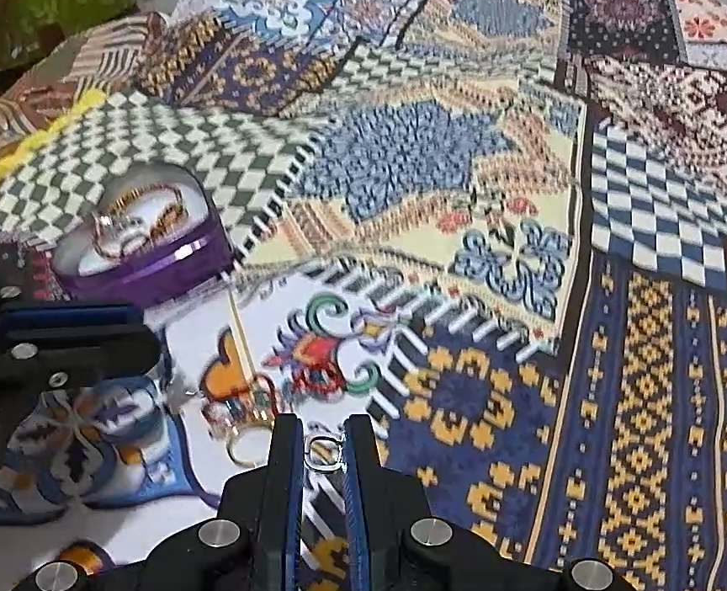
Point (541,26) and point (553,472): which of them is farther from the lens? point (541,26)
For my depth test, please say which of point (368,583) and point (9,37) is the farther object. point (9,37)
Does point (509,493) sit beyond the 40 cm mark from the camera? no
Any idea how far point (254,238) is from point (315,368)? about 11.5 cm
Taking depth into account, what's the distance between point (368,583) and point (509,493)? about 9.9 cm
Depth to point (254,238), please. about 27.9 cm
